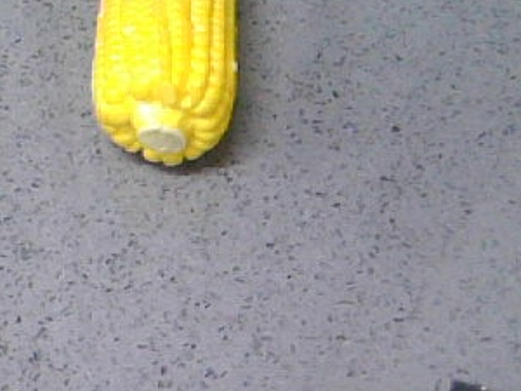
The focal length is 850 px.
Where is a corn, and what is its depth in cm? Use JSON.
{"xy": [165, 58], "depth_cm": 28.5}
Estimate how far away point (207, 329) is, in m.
0.282
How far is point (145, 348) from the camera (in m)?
0.278
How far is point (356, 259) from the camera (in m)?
0.296
